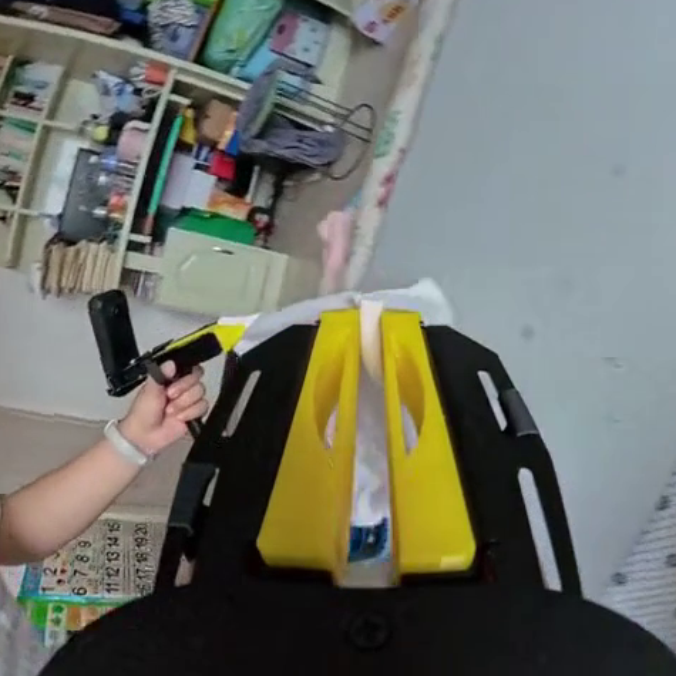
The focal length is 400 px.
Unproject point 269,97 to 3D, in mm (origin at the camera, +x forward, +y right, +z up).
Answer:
(2174, -441, 1456)

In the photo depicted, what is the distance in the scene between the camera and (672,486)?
0.33 metres

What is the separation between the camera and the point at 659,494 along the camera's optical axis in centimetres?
33.7

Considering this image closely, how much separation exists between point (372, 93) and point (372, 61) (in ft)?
1.15

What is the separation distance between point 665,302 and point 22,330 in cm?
431.1

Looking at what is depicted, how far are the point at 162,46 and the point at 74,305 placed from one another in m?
2.34

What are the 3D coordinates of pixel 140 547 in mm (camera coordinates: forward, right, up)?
(2475, -1445, -1487)

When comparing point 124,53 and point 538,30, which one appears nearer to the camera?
point 538,30

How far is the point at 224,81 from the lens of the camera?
264.6cm

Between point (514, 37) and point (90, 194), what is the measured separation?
326.9 centimetres

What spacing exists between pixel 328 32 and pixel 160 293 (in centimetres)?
265.0

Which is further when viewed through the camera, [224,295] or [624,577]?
[224,295]

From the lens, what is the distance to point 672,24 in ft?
1.11

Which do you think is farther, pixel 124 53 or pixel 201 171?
pixel 201 171

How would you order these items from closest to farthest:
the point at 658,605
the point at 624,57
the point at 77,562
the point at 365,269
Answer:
the point at 658,605, the point at 624,57, the point at 365,269, the point at 77,562

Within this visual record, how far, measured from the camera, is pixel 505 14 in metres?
0.63

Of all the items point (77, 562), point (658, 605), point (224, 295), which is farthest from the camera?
point (224, 295)

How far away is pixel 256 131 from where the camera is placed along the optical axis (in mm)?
2345

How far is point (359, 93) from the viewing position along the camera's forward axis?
2.75 meters

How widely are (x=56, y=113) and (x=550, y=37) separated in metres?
3.88

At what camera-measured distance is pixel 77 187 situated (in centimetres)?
277.8

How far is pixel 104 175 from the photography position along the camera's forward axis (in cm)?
254.2

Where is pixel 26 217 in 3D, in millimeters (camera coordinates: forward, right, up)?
(2836, -2753, 1025)
